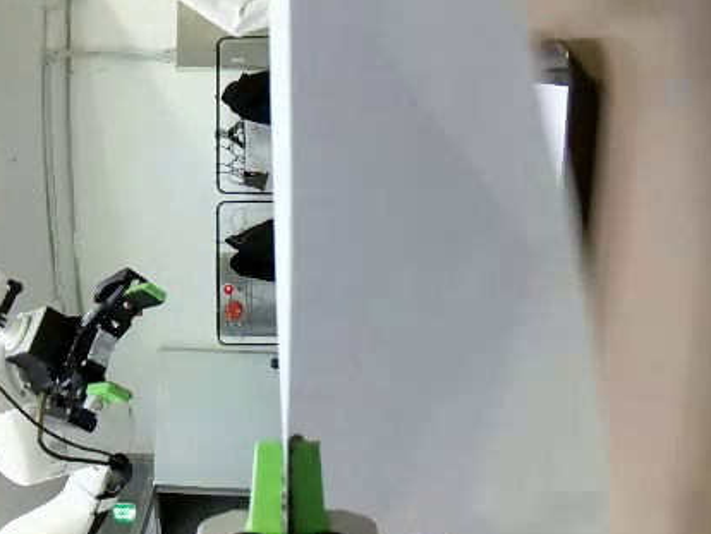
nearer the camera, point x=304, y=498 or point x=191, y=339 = Point x=304, y=498
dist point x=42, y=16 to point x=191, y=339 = 2.33 meters
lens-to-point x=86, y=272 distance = 3.96 meters
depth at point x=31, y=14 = 3.02 meters
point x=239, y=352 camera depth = 4.22 meters
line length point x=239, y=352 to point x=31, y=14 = 2.58 meters
